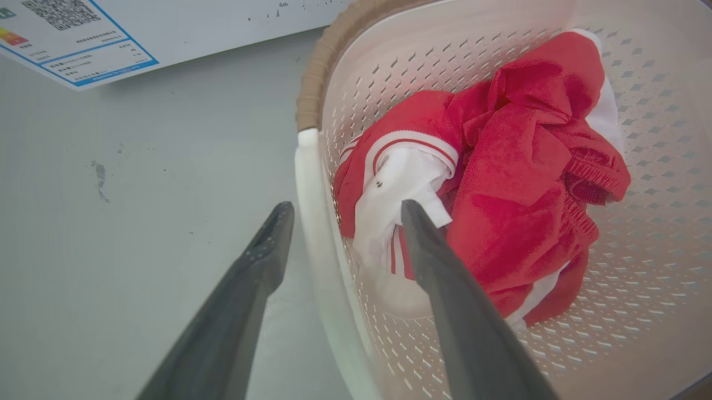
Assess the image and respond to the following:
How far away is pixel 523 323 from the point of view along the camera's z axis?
0.234 meters

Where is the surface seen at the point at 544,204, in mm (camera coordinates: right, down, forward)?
(148, 11, 210)

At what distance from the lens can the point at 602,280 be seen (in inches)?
9.72

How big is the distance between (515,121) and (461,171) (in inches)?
2.19

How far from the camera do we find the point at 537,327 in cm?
23.4

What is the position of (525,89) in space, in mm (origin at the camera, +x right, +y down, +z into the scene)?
(136, -81, 213)

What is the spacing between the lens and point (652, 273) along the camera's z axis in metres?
0.224

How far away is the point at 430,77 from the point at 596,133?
0.148 m

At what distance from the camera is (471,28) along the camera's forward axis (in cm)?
19.0

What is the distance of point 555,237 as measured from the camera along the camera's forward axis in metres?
0.210

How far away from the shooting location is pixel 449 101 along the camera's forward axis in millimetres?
236

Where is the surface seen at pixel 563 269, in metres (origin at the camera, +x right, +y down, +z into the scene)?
(0.183, 0.069, 0.234)

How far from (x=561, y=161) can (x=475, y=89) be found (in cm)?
9.2

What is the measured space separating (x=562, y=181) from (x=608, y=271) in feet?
0.348

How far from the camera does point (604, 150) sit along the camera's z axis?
216mm

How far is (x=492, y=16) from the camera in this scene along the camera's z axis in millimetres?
185

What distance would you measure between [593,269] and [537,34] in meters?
0.227

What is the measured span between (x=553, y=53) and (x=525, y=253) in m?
0.157
